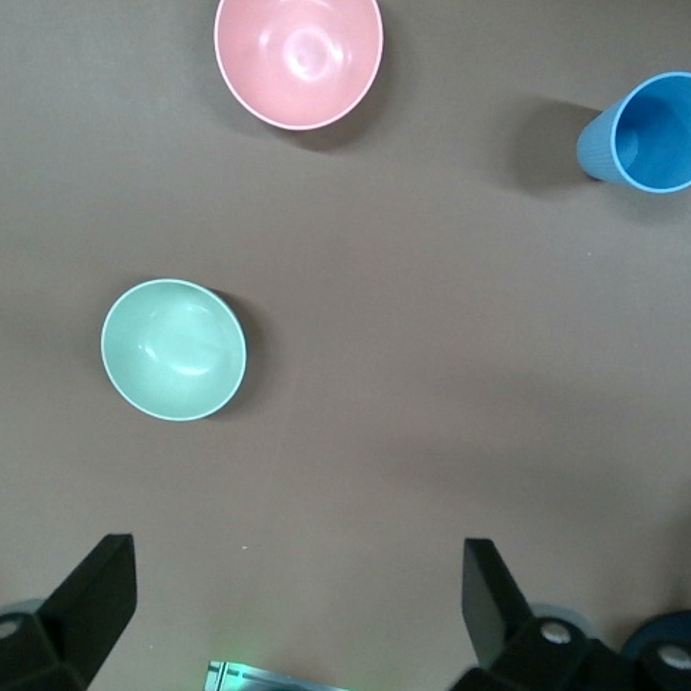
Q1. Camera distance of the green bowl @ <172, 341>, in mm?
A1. I'd estimate 561 mm.

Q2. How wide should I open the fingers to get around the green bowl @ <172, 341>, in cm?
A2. Just about 13.4 cm.

